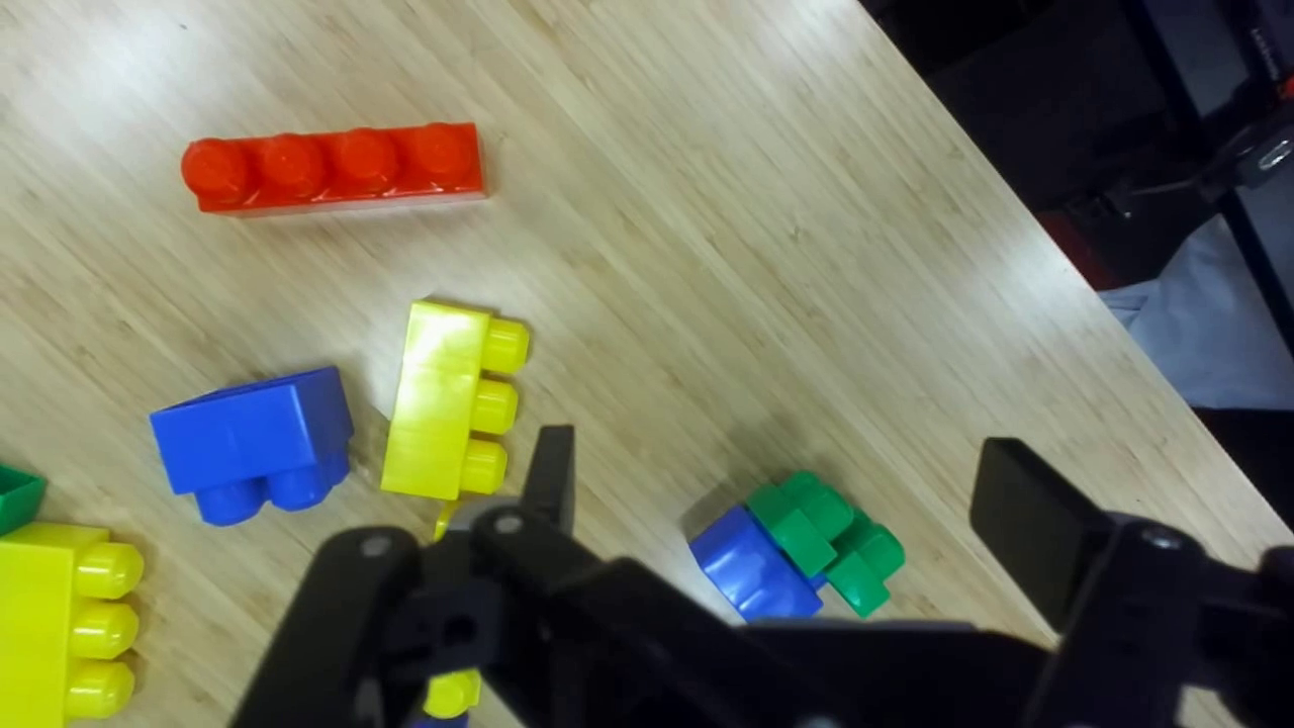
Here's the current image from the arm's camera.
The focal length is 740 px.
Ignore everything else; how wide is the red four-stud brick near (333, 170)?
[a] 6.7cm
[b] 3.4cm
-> [b]
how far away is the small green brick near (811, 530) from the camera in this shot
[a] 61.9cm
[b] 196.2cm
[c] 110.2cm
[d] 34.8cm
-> [d]
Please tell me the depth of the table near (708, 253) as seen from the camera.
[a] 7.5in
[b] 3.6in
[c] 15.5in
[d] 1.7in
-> [c]
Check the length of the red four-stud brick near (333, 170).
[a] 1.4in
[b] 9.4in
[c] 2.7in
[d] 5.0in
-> [d]
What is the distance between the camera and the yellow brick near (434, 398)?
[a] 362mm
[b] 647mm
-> [a]
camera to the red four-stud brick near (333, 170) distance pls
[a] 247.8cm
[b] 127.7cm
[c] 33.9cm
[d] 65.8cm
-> [c]
